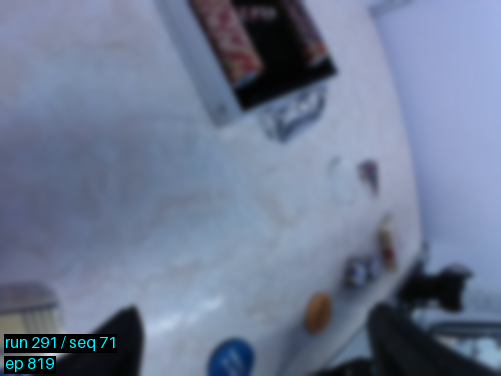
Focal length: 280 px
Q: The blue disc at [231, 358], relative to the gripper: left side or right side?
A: That's left.
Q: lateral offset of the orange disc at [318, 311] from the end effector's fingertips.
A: Best guess: 0.076 m right.
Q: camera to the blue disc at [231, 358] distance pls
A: The camera is 0.205 m from the blue disc at [231, 358].
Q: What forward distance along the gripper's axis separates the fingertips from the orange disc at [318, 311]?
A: I'd say 0.135 m.
